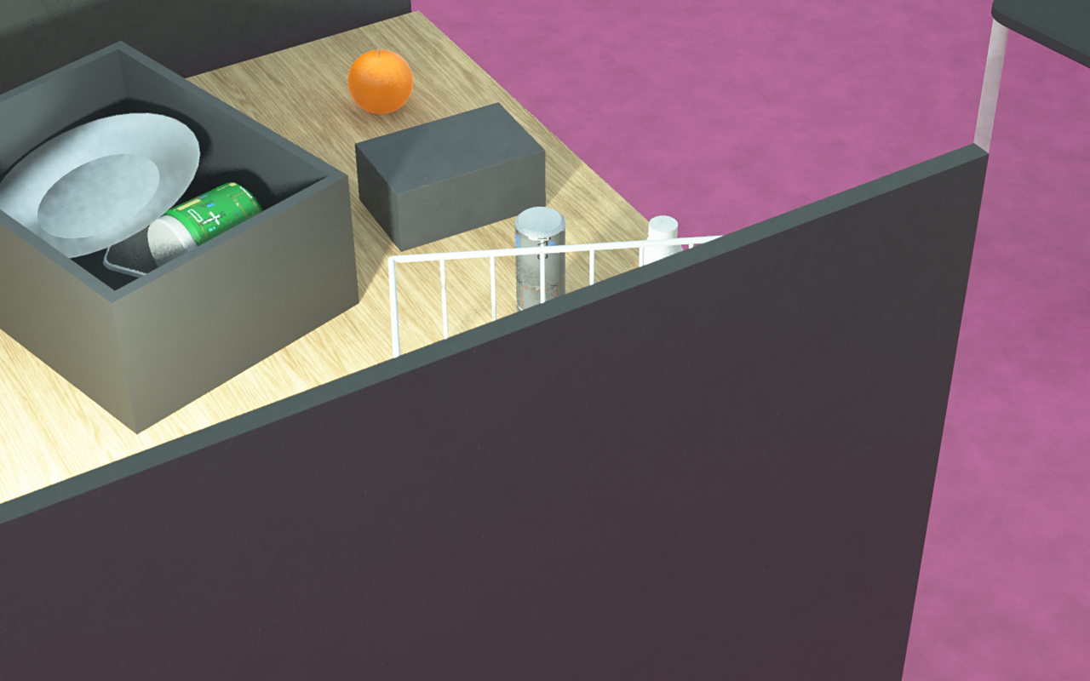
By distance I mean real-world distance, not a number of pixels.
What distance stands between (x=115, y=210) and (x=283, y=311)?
0.222 meters

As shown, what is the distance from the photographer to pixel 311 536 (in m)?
1.473

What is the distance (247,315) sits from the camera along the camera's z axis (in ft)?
6.493

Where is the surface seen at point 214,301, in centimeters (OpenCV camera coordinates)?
(-33.5, -3.9, 193.4)

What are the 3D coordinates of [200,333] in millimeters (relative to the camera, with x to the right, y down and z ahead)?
(-350, -7, 1940)

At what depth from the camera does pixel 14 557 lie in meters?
1.329

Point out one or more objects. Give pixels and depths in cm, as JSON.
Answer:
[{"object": "plate", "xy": [101, 180], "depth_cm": 211.0}]

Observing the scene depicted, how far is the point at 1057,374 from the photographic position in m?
3.133

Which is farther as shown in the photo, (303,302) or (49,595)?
(303,302)

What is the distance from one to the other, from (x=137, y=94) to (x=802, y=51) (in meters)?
2.013

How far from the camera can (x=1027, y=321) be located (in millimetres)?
3241

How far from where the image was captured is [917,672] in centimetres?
264.3

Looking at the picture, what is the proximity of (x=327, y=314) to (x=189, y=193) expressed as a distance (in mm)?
286

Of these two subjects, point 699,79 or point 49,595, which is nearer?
point 49,595

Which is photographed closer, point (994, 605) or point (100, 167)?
point (100, 167)

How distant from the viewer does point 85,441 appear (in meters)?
1.932

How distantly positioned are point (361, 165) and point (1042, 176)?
1786mm

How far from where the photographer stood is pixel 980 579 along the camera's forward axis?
2.778m
